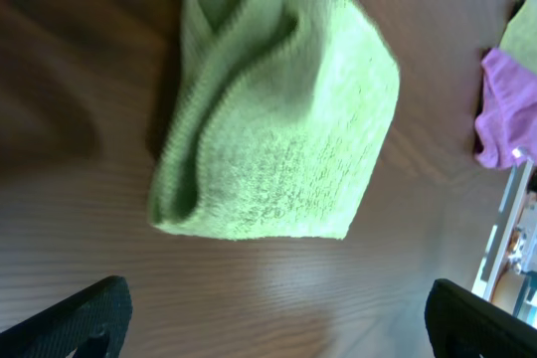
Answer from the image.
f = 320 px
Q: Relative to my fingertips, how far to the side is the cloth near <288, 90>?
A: 0.006 meters to the right
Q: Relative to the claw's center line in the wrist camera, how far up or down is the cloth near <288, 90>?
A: 0.047 meters up
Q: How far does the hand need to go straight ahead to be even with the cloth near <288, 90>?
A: 0.062 meters
